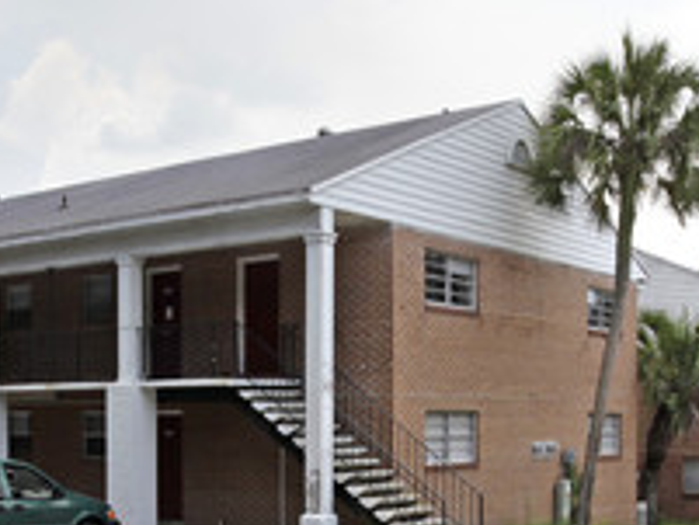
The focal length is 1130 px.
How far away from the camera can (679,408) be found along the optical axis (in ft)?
83.7

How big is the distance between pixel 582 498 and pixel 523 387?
2379mm

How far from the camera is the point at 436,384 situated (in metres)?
18.9

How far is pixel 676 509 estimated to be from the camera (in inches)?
1192

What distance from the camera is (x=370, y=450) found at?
17710 millimetres

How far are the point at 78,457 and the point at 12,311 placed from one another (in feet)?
12.5

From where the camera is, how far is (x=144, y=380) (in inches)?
725

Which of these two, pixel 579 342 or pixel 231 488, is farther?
pixel 579 342

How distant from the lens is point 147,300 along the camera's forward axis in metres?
21.3

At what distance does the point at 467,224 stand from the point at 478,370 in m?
2.56

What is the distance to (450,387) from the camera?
19274 mm

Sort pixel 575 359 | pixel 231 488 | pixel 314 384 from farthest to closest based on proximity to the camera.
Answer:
pixel 575 359 → pixel 231 488 → pixel 314 384

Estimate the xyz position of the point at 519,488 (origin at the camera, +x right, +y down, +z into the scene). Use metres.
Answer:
(3.11, 4.20, 21.06)

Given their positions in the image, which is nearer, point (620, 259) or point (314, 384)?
point (314, 384)

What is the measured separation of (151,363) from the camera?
1973cm

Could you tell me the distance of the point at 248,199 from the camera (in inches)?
660

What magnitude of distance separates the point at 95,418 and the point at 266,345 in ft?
15.3

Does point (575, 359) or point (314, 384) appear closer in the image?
point (314, 384)

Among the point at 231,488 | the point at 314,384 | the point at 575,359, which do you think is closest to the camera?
the point at 314,384

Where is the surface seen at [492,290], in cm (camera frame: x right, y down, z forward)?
(252, 53, 2075)

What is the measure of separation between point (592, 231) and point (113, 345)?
33.8 feet

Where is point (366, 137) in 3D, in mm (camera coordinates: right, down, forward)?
(284, -2404, 22387)

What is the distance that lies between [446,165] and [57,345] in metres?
8.26
